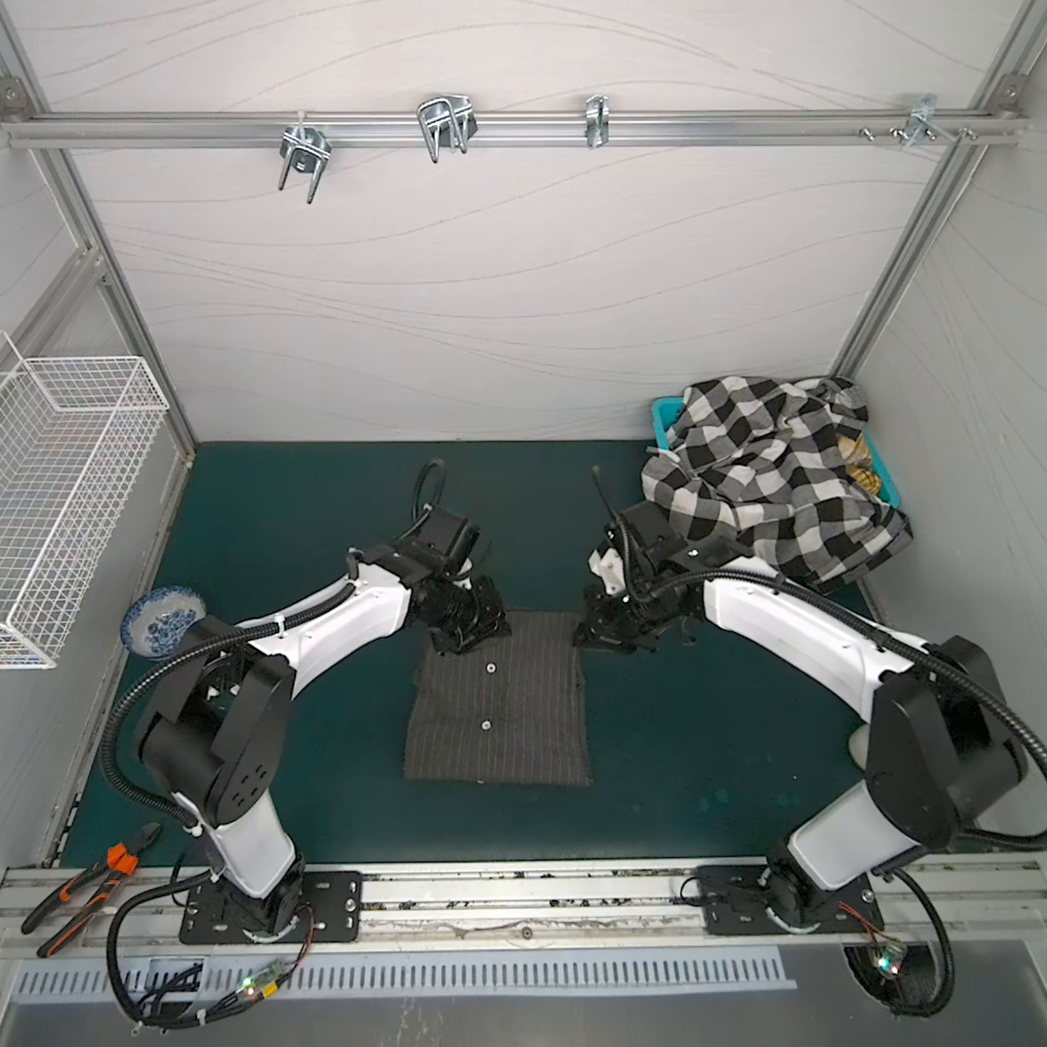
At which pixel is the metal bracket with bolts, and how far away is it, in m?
(919, 124), 0.792 m
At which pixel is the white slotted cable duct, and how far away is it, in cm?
(775, 970), 71.8 cm
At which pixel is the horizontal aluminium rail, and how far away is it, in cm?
(888, 126), 81.9 cm
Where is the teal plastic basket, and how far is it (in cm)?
(665, 410), 116.9 cm
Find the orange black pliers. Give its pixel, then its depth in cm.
(123, 859), 76.8 cm
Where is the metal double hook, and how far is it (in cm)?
(444, 121), 79.2 cm
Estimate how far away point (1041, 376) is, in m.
0.789
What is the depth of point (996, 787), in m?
0.463
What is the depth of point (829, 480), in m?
1.001
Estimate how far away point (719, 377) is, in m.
1.176
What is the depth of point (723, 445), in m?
1.082
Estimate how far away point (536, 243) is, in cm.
97.2
